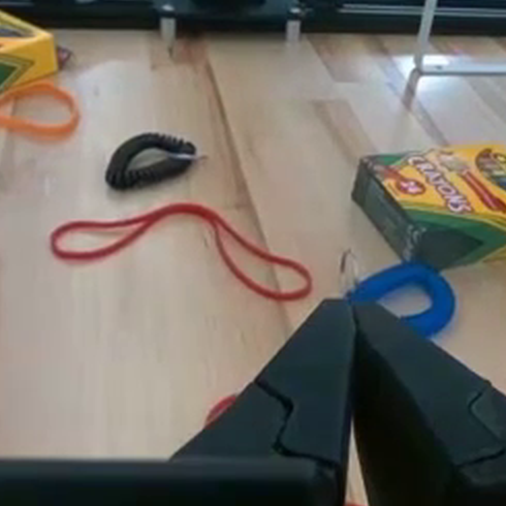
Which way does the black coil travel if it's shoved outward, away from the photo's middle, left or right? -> Left.
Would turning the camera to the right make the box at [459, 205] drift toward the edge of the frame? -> No.
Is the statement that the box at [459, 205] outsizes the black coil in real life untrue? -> No.
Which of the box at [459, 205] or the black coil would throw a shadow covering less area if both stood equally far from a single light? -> The black coil.
